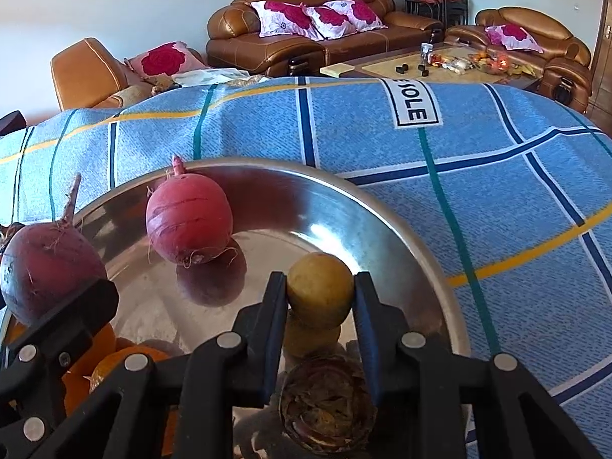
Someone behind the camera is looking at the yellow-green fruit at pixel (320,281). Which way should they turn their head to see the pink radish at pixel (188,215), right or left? Left.
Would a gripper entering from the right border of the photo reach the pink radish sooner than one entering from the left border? No.
